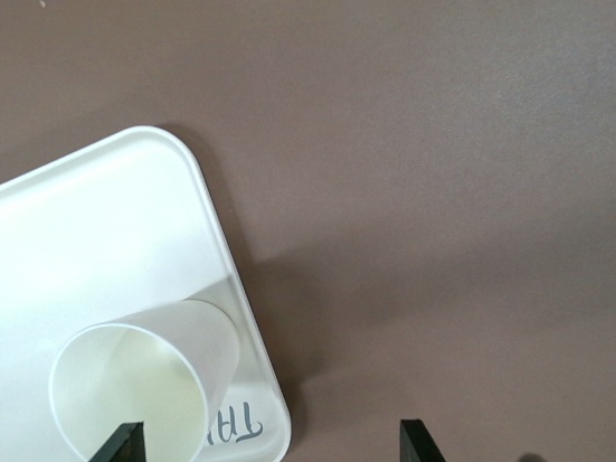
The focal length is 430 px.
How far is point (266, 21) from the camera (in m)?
0.235
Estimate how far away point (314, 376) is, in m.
0.266
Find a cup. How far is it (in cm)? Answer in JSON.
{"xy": [109, 379], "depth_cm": 22.9}
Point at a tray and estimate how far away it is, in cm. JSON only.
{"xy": [105, 234], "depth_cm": 26.7}
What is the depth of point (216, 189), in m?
0.256
